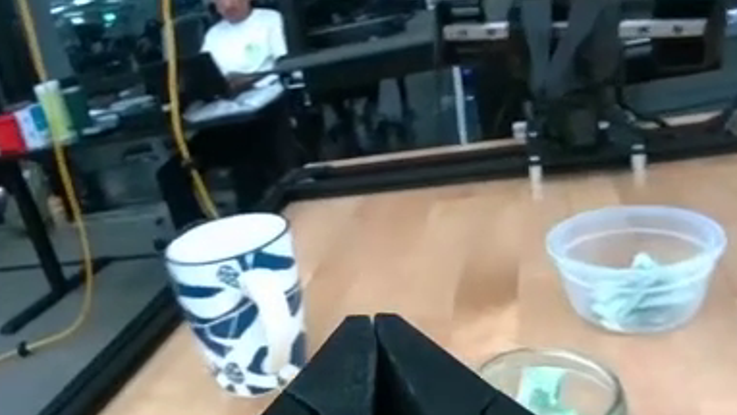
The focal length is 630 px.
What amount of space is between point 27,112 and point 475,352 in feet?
7.475

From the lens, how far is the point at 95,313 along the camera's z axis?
2601 millimetres

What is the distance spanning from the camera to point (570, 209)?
618 mm

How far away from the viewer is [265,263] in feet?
1.247

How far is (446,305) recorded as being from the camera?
1.587 ft

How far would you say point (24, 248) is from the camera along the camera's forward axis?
3.668 meters

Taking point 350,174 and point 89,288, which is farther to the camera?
point 89,288

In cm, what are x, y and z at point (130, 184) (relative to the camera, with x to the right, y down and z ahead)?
(-138.0, -13.3, 351.7)

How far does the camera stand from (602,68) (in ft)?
1.427

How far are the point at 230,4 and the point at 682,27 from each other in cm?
214.7

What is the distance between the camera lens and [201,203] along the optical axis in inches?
97.72

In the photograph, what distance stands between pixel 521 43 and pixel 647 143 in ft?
1.127

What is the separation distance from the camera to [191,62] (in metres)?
2.305

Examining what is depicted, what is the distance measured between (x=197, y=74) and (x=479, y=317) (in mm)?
2074

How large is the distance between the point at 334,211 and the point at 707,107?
45.3 cm

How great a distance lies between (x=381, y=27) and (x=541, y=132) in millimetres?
478

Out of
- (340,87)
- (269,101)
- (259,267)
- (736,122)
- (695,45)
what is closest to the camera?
(259,267)

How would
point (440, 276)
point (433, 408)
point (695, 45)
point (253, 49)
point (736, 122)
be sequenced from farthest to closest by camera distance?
1. point (253, 49)
2. point (736, 122)
3. point (440, 276)
4. point (695, 45)
5. point (433, 408)

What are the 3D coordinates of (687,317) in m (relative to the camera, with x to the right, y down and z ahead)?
(0.197, 0.069, 0.400)

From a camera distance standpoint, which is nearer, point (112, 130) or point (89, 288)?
point (112, 130)

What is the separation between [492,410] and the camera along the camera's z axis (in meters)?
0.071

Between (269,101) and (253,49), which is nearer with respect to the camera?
(269,101)

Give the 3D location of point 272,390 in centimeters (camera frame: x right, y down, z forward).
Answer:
(-6.5, 12.4, 41.1)
